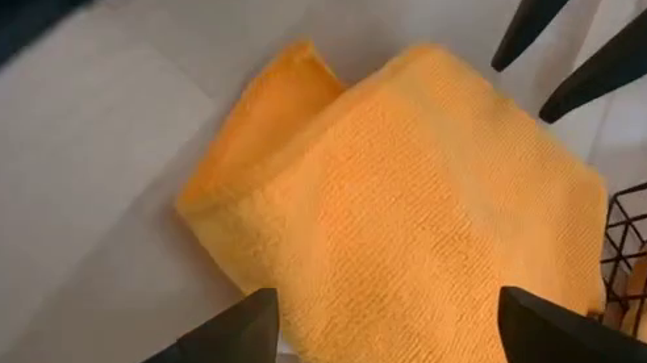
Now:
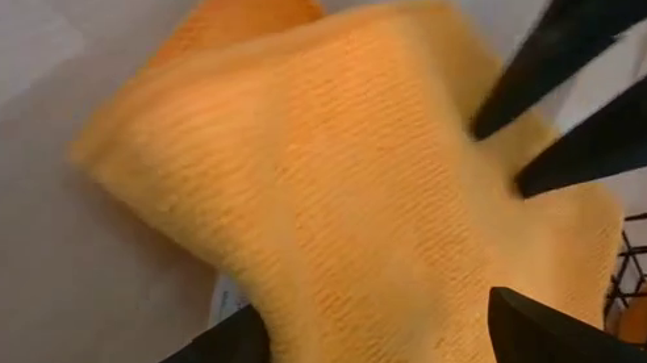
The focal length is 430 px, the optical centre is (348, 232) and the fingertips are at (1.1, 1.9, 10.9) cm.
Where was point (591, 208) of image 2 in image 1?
[578, 191]
